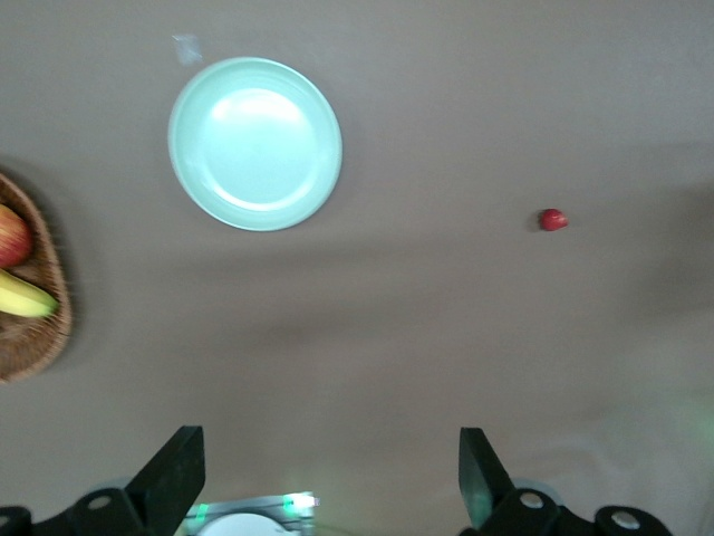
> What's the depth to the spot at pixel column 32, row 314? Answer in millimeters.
about 506 millimeters
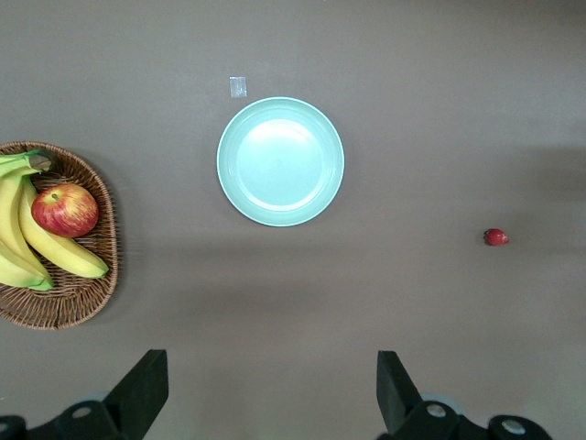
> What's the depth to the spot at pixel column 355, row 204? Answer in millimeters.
about 601 millimeters
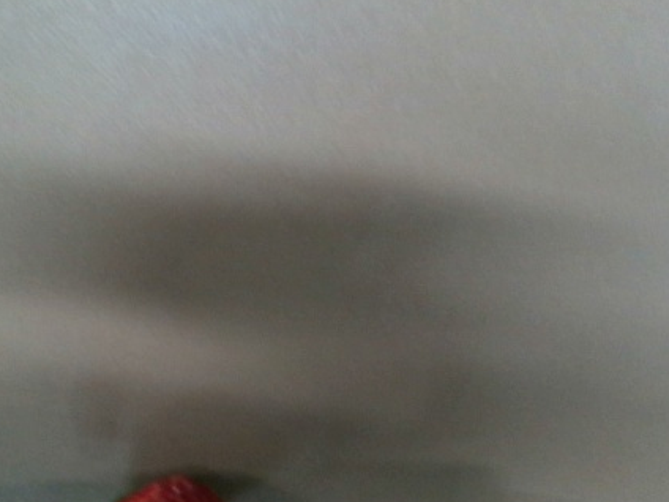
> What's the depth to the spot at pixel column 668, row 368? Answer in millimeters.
about 174 millimeters
